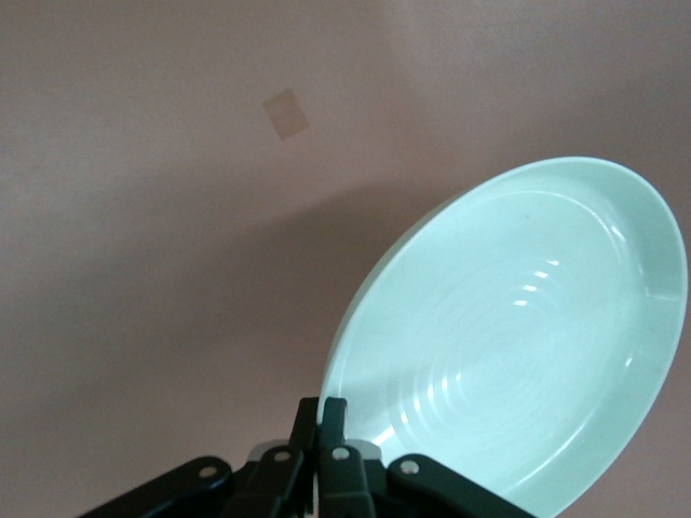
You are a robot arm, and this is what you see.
Please tell me the depth of the point at (441, 100) as seen from the camera. Tell me briefly.
Answer:
Looks like 12.2 inches.
the depth at the point at (306, 255)? Tell me briefly.
Answer:
Around 13.5 inches.
how far is it the point at (484, 237) to the point at (325, 117)
Tell me briefly.
Answer:
Roughly 7.6 inches.
Need depth of the point at (484, 237) from the camera. Tell me briefly.
Answer:
Its depth is about 6.1 inches.
how much further is the point at (615, 496) than the point at (647, 149) from the cam
Tell me briefly.
Answer:
Depth difference is 5.3 inches.
